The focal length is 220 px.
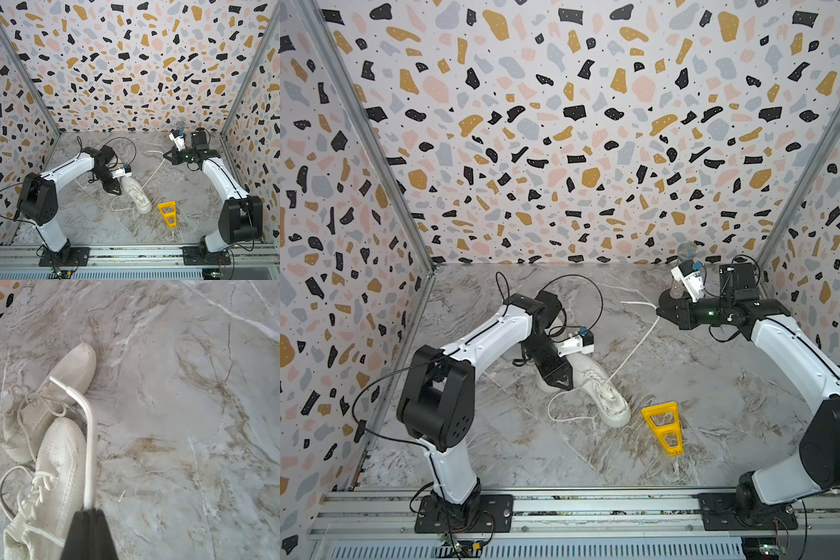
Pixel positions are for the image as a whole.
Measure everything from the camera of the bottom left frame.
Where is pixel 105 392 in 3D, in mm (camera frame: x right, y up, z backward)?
(-63, 45, -381)

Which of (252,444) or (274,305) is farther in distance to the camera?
(274,305)

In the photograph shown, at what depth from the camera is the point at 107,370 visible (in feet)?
1.296

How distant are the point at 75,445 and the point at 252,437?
225 mm

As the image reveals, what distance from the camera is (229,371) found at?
0.334 m

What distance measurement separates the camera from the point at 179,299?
0.400 m

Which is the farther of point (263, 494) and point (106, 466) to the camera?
point (106, 466)

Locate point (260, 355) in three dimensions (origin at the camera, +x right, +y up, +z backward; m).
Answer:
(0.153, 0.083, -0.330)

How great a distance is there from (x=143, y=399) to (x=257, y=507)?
181 mm

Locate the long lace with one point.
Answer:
(90, 447)

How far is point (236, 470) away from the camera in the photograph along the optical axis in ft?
0.966

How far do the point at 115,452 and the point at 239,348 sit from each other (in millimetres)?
225

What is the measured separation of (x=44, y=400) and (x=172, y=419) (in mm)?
203

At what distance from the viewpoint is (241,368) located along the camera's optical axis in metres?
0.331

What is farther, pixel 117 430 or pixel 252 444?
pixel 117 430

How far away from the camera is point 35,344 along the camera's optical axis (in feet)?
1.592

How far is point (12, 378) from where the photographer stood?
47.2 centimetres

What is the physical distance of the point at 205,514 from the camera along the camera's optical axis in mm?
288
